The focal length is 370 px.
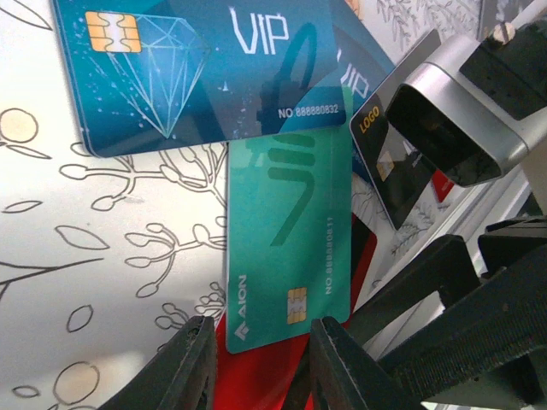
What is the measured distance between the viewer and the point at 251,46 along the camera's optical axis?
0.344 ft

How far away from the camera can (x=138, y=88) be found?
8.4 cm

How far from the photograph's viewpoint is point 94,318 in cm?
8.0

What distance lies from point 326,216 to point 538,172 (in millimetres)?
70

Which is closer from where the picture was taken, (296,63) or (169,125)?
(169,125)

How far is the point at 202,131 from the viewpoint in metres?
0.095

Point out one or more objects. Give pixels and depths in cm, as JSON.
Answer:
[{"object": "teal card", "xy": [286, 248], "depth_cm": 11.6}, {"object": "red card", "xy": [269, 376], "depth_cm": 11.2}, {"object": "blue VIP card", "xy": [209, 68], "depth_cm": 9.6}, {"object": "black card", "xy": [397, 162], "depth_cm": 15.7}]

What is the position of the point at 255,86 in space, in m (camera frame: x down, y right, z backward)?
(-0.034, -0.005, -0.106)

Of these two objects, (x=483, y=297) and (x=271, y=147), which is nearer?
(x=483, y=297)

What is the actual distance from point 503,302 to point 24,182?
102mm

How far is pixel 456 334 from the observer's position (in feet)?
0.274

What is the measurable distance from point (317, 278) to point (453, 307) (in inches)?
1.74

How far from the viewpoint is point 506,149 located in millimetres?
103

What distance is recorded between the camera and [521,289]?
0.080 meters

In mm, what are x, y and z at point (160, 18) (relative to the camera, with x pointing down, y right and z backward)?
(-45, -27, -87)

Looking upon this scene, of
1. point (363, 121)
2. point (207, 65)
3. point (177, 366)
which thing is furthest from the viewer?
point (363, 121)

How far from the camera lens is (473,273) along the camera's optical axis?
143 millimetres

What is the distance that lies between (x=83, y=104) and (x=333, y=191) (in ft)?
0.274
